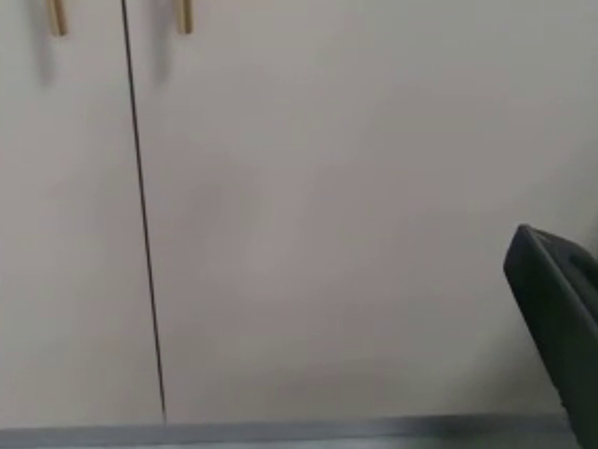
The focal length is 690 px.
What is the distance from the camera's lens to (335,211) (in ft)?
1.994

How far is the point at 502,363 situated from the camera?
76.7cm

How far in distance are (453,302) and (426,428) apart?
28.6 centimetres

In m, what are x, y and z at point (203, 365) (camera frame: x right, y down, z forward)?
(-0.103, 0.147, 0.702)

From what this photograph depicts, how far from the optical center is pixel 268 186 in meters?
0.579

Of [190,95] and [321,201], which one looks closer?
[190,95]

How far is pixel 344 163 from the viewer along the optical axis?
579mm

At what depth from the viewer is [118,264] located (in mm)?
604

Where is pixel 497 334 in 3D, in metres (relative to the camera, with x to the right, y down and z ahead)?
(0.200, 0.114, 0.735)

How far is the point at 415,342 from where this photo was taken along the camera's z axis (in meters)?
0.727

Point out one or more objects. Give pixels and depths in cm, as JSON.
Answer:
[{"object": "cabinet doors", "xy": [377, 148], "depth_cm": 57.4}]

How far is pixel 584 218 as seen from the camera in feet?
2.149

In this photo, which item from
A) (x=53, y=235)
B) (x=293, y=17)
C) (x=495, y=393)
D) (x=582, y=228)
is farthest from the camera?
(x=495, y=393)

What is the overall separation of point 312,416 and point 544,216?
12.98 inches

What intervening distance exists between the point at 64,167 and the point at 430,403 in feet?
1.612

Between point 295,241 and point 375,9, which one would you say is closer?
point 375,9

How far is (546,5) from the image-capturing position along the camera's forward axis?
526 mm

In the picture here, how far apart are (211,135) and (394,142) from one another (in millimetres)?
148
